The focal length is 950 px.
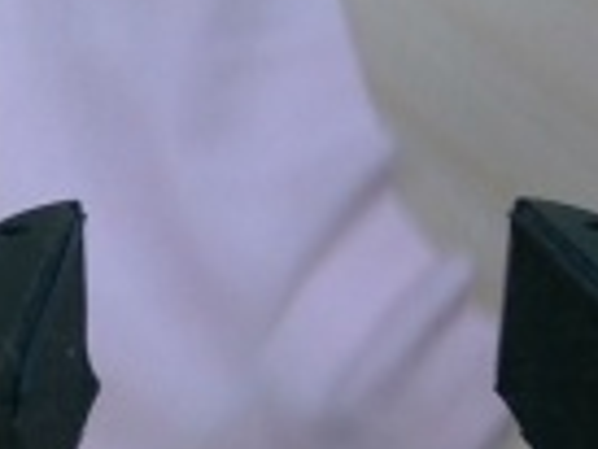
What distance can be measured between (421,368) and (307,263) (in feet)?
0.088

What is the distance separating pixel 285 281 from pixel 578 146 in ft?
0.216

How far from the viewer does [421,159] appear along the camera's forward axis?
7.28 inches

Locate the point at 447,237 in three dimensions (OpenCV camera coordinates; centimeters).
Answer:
(2.6, 0.2, 17.5)

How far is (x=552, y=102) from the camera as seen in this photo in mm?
196

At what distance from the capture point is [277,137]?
0.185m

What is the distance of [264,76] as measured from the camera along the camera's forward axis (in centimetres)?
19.3

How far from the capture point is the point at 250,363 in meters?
0.158

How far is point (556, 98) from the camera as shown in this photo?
0.196 m

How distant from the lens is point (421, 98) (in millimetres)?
193

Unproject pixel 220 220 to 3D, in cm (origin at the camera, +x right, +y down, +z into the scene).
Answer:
(-1.5, -0.1, 17.3)

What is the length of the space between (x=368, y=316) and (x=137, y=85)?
2.63 inches

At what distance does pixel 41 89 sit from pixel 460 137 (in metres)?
0.083

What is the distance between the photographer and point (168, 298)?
163 millimetres

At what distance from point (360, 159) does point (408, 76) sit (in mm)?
24

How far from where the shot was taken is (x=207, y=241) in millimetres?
170

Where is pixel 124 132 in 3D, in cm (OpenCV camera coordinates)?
(-3.4, -1.8, 18.2)
